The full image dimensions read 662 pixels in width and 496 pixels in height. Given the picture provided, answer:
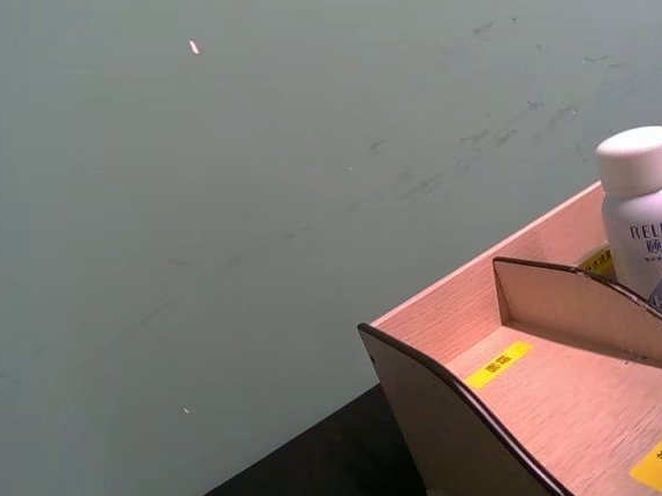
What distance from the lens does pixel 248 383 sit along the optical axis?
0.423 meters

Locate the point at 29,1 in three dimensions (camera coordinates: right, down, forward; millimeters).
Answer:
(-210, -172, 305)

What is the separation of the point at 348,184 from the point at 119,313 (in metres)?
0.224

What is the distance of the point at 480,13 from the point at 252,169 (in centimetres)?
26.1

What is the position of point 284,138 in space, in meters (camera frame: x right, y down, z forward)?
(-0.039, -0.093, 0.384)

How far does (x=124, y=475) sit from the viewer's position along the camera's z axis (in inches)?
15.90

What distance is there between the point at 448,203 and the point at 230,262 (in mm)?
219

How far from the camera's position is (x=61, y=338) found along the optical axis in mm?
361

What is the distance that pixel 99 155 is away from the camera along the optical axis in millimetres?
341

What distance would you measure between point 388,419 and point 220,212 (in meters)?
0.232

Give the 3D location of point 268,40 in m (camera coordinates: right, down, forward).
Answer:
(-0.051, -0.169, 0.362)

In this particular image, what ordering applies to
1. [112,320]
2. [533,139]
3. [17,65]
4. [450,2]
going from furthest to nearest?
1. [533,139]
2. [450,2]
3. [112,320]
4. [17,65]

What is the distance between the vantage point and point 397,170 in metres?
0.425

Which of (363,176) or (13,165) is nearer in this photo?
(13,165)

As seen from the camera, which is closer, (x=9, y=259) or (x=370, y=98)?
(x=9, y=259)

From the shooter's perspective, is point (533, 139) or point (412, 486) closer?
point (412, 486)

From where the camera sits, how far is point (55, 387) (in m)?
0.368

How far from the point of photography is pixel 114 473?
0.400m

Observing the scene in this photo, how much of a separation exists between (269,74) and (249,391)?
0.284 meters

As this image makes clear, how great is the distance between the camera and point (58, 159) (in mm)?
333

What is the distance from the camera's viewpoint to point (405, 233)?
44.2cm

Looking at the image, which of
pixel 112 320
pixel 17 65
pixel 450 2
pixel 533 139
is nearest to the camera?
pixel 17 65

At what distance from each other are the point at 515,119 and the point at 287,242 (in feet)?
0.862
